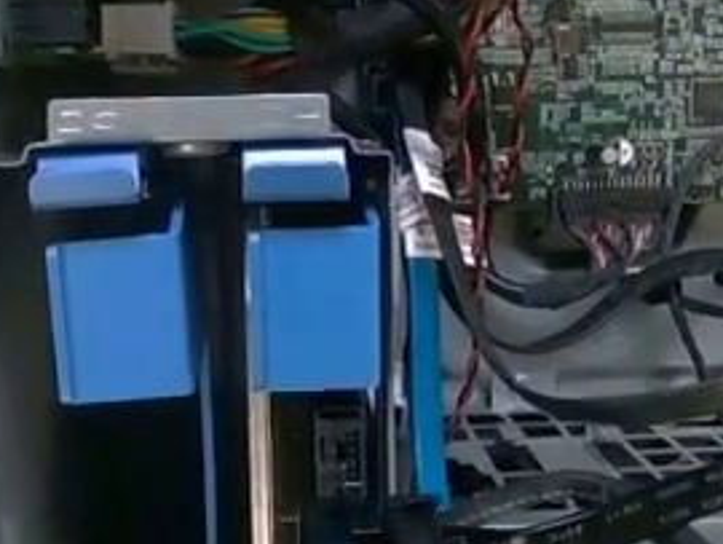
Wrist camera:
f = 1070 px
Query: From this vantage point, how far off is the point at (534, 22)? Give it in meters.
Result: 0.301 m
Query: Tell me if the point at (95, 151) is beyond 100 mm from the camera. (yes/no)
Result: Yes
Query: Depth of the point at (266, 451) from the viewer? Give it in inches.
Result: 7.0 in
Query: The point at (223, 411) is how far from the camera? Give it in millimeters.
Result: 187 mm
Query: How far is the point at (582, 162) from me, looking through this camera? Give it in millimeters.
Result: 309 mm
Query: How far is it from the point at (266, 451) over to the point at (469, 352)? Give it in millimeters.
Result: 150 mm
